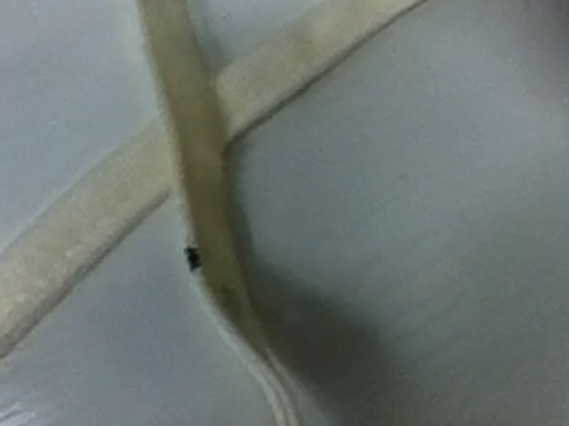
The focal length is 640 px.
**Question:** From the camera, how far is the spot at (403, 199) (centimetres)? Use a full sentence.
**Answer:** From the viewpoint of this photo, the spot at (403, 199) is 12.2 centimetres away.

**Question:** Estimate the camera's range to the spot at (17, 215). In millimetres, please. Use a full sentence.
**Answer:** Looking through the camera, the spot at (17, 215) is about 102 millimetres away.

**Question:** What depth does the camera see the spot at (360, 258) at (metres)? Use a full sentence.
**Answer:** Along the camera's viewing axis, the spot at (360, 258) is 0.118 metres out.

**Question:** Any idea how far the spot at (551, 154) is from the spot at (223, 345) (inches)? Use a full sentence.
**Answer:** Measured in 3D, the distance from the spot at (551, 154) to the spot at (223, 345) is 3.3 inches.

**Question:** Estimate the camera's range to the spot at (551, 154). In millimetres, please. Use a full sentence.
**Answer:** The camera sees the spot at (551, 154) at a depth of 134 millimetres.

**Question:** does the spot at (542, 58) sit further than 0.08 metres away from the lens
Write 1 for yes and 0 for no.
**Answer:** 1

